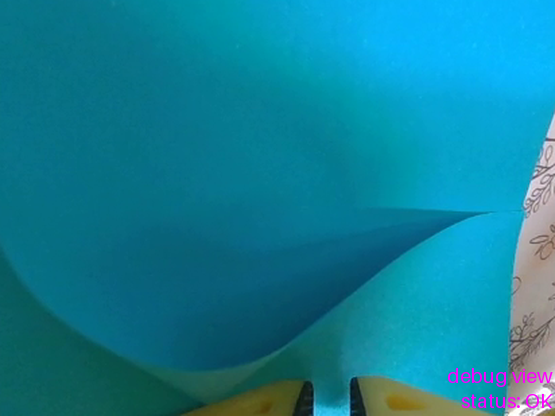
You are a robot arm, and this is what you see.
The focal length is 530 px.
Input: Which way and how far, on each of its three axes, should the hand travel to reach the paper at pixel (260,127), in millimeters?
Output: Left: 9 millimetres, up: 52 millimetres and back: 6 millimetres.
